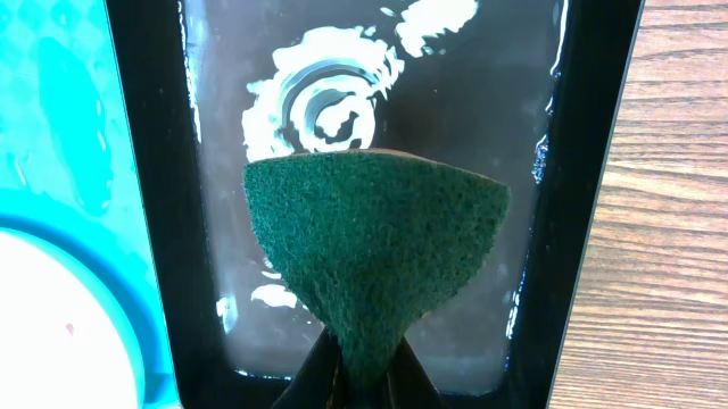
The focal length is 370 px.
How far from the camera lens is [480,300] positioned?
0.658ft

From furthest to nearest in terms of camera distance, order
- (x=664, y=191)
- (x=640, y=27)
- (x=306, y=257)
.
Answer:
(x=664, y=191), (x=640, y=27), (x=306, y=257)

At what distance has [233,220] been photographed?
0.200 m

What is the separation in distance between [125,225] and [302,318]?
0.372ft

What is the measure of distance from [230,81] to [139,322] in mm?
157

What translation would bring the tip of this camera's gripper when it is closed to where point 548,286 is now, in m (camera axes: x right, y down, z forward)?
(0.088, 0.005, 0.077)

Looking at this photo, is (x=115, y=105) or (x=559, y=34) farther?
(x=115, y=105)

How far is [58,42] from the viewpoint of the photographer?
0.585ft

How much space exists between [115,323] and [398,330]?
0.705 ft

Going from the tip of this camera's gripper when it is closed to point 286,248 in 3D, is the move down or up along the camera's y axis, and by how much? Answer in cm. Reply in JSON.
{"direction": "up", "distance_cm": 2.5}

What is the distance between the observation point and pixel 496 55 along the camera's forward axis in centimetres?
16.1

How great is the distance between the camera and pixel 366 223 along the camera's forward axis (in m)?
0.072

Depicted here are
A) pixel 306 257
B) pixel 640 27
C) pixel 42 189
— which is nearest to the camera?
pixel 306 257

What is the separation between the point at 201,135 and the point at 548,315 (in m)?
0.190

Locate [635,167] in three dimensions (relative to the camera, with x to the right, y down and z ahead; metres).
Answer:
(0.130, -0.017, 0.173)

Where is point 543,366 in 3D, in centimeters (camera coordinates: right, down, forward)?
(8.7, 7.8, 17.5)

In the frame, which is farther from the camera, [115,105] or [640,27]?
[115,105]

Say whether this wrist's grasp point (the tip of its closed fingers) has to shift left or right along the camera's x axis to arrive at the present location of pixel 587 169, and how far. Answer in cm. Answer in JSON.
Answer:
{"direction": "right", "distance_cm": 8.9}

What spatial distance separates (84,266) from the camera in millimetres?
214

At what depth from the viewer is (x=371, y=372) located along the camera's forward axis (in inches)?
2.63

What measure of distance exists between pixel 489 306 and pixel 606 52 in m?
0.132

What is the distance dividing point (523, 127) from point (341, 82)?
0.285 feet

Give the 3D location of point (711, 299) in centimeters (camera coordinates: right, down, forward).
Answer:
(18.2, 5.0, 19.0)

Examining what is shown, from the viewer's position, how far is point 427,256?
7.4 cm

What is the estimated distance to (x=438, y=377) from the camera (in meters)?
0.219

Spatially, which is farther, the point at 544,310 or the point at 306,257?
the point at 544,310

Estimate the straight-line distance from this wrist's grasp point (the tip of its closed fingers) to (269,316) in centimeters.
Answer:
13.8
